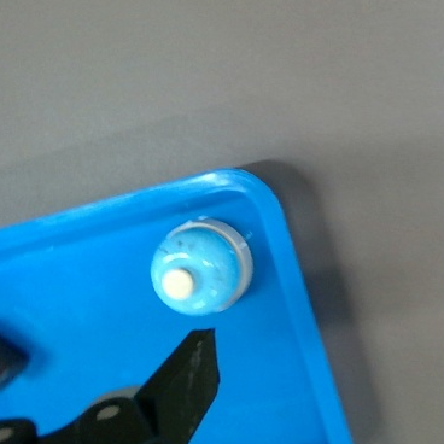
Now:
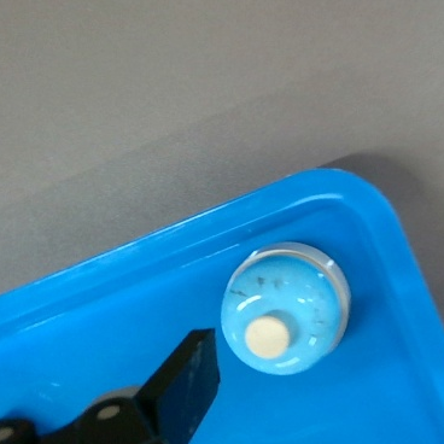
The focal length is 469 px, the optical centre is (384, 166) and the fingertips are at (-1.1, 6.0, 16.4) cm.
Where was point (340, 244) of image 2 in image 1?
[250, 226]
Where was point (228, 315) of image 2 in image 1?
[156, 265]
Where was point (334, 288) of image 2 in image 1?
[237, 258]
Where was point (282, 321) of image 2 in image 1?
[191, 275]
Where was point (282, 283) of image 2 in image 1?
[194, 248]
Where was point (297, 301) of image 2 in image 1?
[203, 262]
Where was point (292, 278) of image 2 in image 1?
[203, 245]
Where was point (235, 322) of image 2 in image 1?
[159, 271]
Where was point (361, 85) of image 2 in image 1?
[277, 109]
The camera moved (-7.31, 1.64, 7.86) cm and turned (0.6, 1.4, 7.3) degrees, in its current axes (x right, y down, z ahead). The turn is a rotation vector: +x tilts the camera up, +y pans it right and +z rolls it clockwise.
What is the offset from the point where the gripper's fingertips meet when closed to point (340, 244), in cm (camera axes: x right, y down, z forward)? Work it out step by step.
Match in image 1: (250, 226)
Lens distortion: small
Corrected for the turn = (250, 226) rotated by (-0.6, -1.4, -7.3) degrees = (246, 249)
Shift in x = 246 - 340 = -94 px
Pixels from centre = 246 - 384 = -138 px
Depth = (focal length · move right - pixels from centre · move ahead) / shift = (469 · (-7.31) - (-138) · 7.86) / (-94) = (-3428.39 - (-1084.68)) / (-94) = -2343.71 / (-94) = 24.9 cm
Right of the camera = (x - centre x) · depth / focal length = (340 - 384) · 24.9 / 469 = -2.3 cm
Down from the camera = (y - centre y) · depth / focal length = (244 - 166) · 24.9 / 469 = 4.1 cm
From the fingertips = (right, down, depth) - fingertips = (-2.3, 4.1, 24.9) - (-1.1, 6.0, 16.4) = (-1.2, -1.9, 8.5) cm
Between the fingers? no
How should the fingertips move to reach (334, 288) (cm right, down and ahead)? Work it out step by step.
Match in image 1: (237, 258)
Lens distortion: small
Corrected for the turn = (237, 258) rotated by (-0.6, -1.4, -7.3) degrees = (237, 283)
Shift in x = 237 - 334 = -97 px
Pixels from centre = 237 - 384 = -147 px
Depth = (focal length · move right - pixels from centre · move ahead) / shift = (469 · (-7.31) - (-147) · 7.86) / (-97) = (-3428.39 - (-1155.42)) / (-97) = -2272.97 / (-97) = 23.4 cm
Right of the camera = (x - centre x) · depth / focal length = (334 - 384) · 23.4 / 469 = -2.5 cm
Down from the camera = (y - centre y) · depth / focal length = (288 - 166) · 23.4 / 469 = 6.1 cm
From the fingertips = (right, down, depth) - fingertips = (-2.5, 6.1, 23.4) - (-1.1, 6.0, 16.4) = (-1.4, 0.1, 7.0) cm
Between the fingers? no
